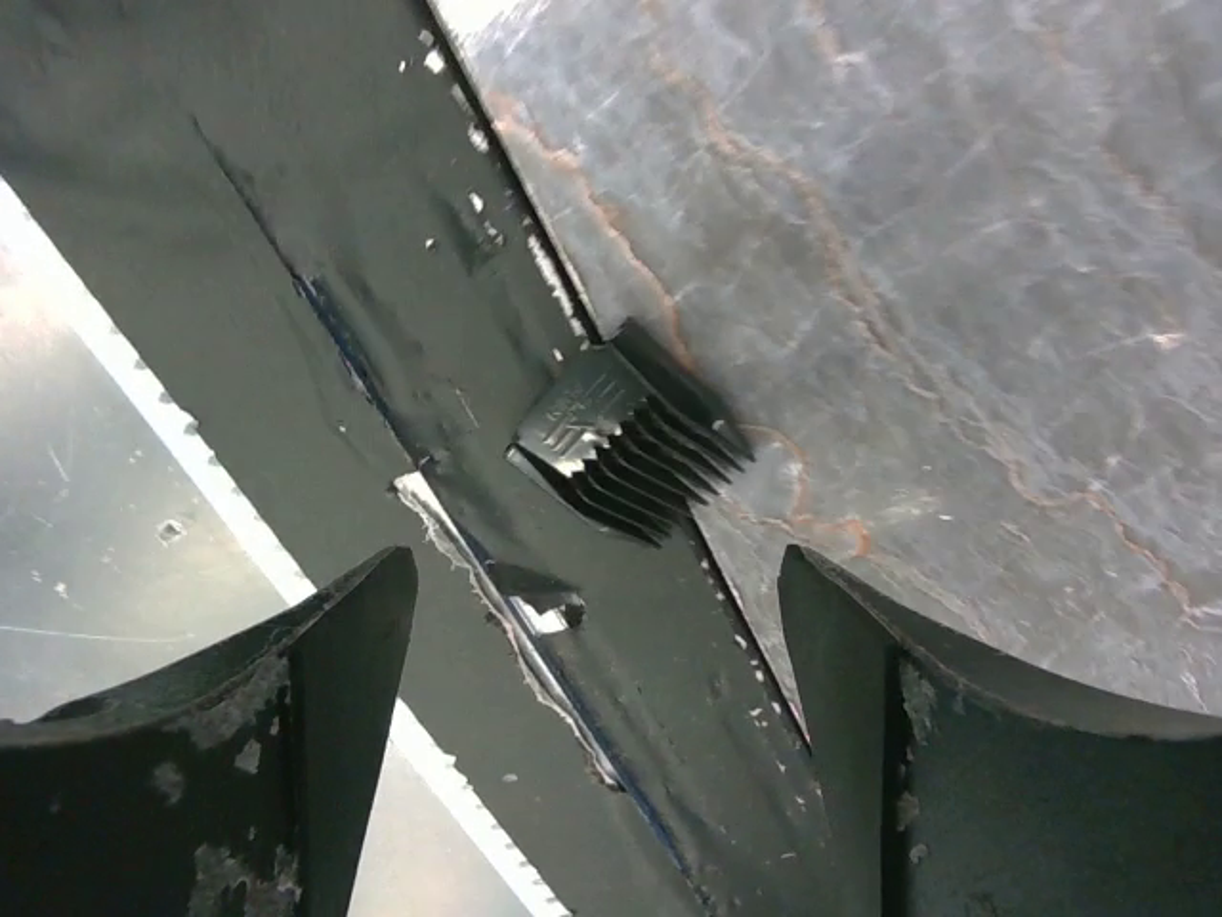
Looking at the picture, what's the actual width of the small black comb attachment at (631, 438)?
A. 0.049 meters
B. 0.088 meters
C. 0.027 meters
A

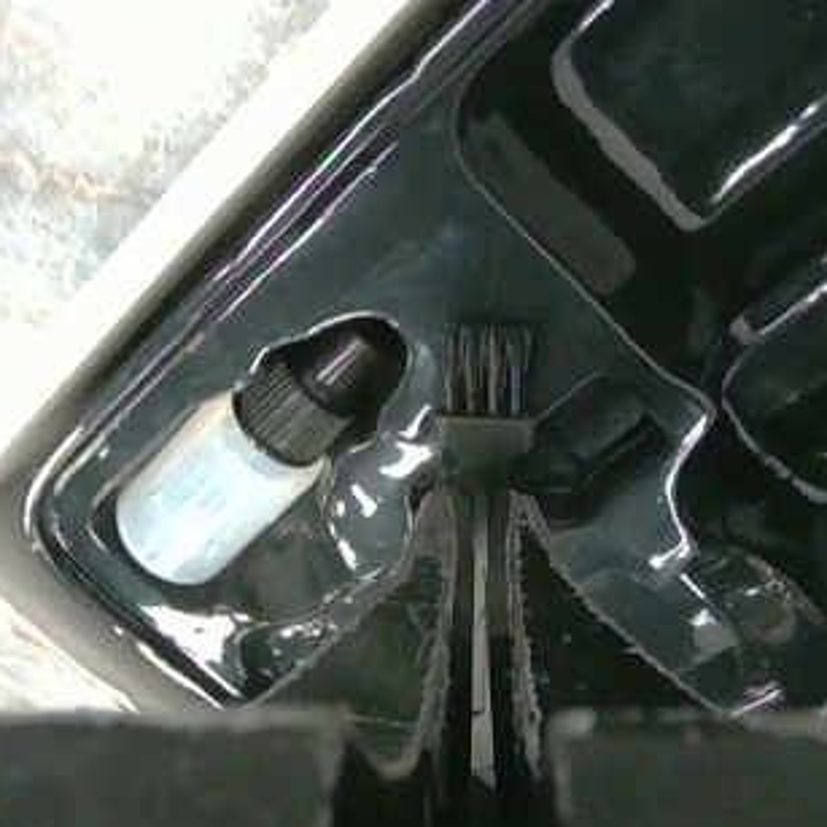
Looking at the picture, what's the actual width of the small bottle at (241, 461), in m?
0.020 meters.

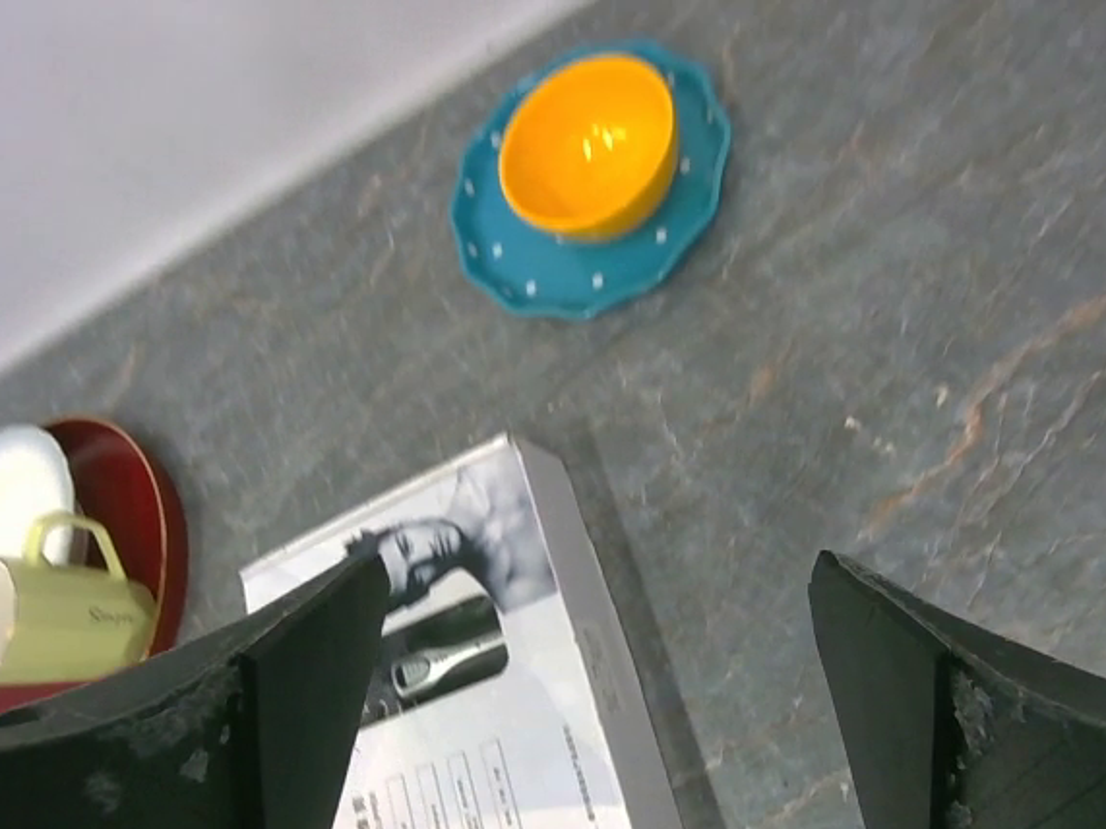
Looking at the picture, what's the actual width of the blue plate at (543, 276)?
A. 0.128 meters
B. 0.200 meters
B

